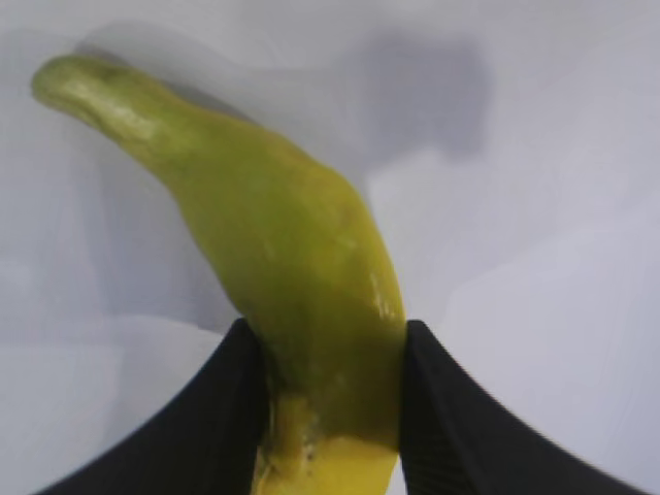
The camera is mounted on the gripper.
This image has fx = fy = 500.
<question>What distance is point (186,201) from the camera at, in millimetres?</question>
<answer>approx. 91 mm</answer>
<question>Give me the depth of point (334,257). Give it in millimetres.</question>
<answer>approx. 88 mm</answer>
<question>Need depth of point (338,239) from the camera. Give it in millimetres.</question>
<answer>approx. 88 mm</answer>
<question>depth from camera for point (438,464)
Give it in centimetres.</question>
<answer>approx. 7.3 cm</answer>
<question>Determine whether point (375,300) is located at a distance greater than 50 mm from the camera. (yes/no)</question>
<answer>yes</answer>
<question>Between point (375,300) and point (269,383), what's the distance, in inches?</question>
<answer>approx. 1.1 in</answer>
